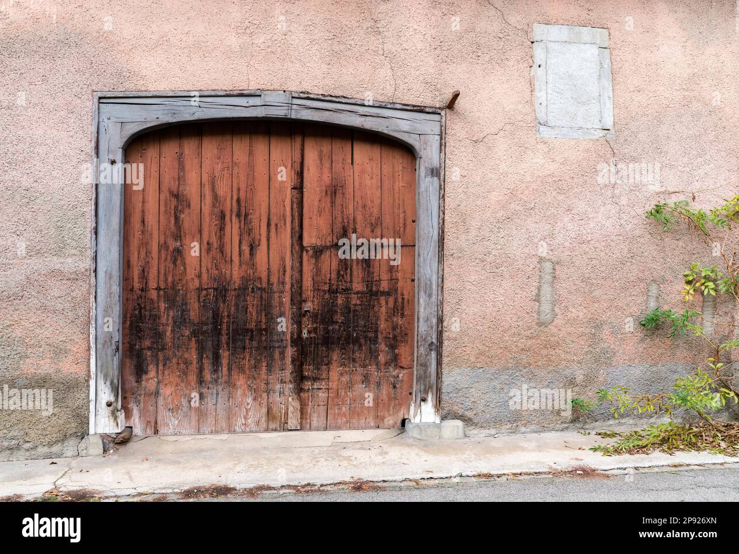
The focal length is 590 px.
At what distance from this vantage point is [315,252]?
4.48 metres

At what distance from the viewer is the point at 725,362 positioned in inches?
191

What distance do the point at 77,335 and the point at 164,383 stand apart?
26.9 inches

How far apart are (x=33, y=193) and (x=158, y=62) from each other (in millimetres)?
1259

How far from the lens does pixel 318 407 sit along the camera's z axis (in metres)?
4.50

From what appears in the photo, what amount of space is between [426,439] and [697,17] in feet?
13.1

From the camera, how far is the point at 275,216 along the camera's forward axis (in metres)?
4.44

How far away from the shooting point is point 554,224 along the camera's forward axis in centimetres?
461

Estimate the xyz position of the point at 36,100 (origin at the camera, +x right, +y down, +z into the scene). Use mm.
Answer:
(-2305, -1222, 4086)

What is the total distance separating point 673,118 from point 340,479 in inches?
149

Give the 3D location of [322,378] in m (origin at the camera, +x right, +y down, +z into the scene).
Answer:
(-0.36, 0.77, 4.50)

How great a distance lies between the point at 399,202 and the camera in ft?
14.9

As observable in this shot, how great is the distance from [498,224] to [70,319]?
125 inches

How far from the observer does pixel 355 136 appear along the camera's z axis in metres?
4.52

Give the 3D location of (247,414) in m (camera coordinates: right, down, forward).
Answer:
(-0.92, 1.03, 4.43)

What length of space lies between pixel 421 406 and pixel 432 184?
1687 mm

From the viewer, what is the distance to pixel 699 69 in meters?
4.76

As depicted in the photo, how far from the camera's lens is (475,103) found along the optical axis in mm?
4520
